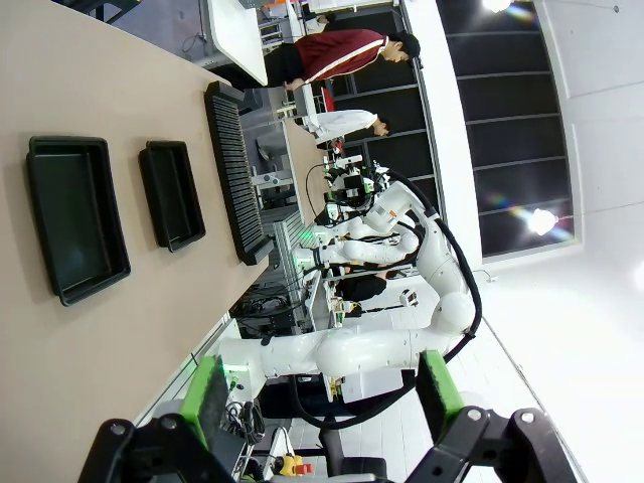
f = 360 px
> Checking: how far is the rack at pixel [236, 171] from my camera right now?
0.95 m
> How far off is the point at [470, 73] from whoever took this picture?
4.51 m
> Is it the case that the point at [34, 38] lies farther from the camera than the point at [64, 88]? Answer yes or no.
No
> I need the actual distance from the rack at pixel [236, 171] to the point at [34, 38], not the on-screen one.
0.65 m
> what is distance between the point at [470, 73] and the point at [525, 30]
1.29 m
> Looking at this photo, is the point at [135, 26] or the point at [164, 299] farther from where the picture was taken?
The point at [135, 26]
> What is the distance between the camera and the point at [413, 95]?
4.78 m
